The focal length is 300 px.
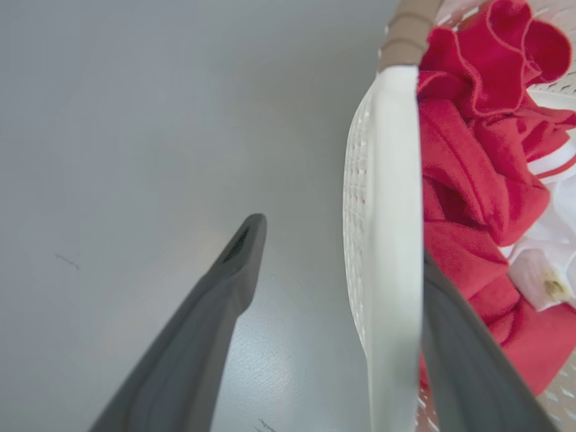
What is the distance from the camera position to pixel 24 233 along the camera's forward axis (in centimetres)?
28.5

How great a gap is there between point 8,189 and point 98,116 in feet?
0.358

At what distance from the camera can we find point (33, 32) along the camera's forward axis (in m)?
0.265

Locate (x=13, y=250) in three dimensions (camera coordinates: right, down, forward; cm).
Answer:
(-25.4, 3.2, 28.5)

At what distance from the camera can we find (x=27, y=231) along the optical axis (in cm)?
28.5

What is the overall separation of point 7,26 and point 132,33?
4.42 inches

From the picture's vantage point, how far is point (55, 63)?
270 mm

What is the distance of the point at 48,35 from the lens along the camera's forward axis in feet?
0.873

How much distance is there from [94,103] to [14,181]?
104mm

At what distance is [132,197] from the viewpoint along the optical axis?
259 millimetres

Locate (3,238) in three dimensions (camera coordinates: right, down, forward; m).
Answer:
(-0.264, 0.021, 0.286)

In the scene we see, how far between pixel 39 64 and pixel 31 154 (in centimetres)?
8.1

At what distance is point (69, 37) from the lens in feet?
0.877

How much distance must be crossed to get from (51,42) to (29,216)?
0.159 metres

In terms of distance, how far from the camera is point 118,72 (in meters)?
0.271

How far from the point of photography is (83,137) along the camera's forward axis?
27.6 centimetres

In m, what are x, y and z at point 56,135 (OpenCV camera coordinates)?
(-0.210, -0.073, 0.278)

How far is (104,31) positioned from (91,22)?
0.044 feet
